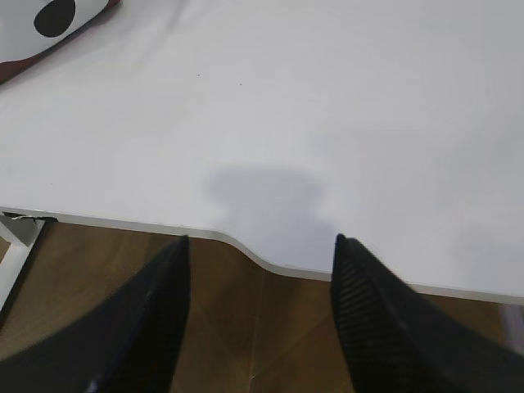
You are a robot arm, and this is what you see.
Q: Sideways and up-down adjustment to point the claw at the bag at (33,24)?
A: 8.9 in left, 1.9 in up.
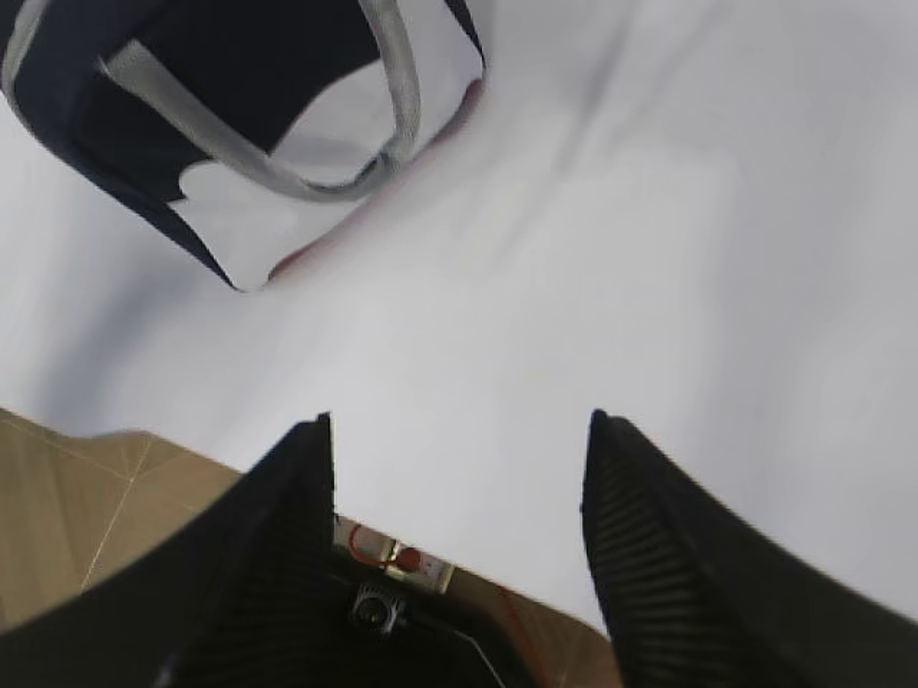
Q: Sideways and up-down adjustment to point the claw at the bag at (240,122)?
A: 3.9 in left, 0.7 in up.
